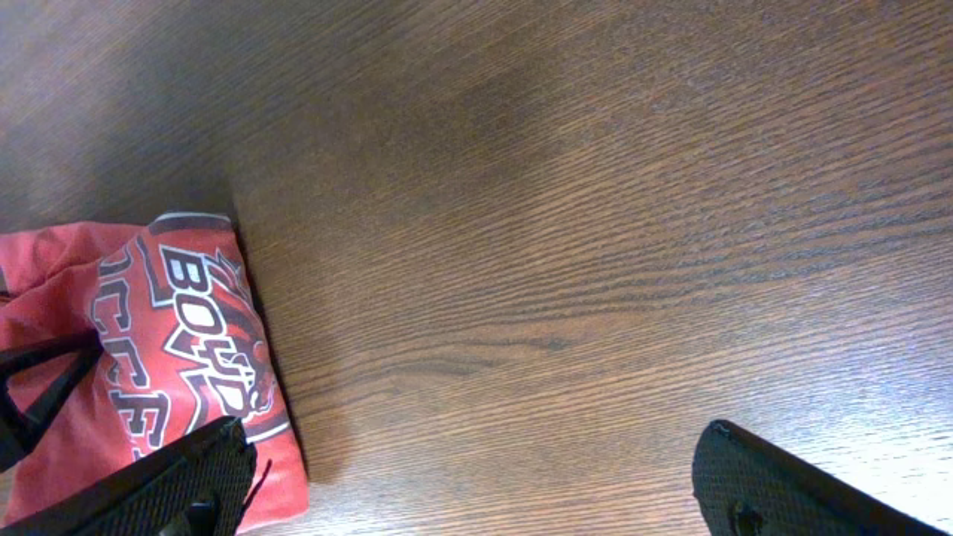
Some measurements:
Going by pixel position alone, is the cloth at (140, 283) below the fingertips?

no

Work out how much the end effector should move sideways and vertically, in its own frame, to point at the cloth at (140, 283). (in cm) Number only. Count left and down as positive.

(+19.2, +5.2)

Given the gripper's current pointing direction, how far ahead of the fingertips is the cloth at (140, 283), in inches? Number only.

6.8

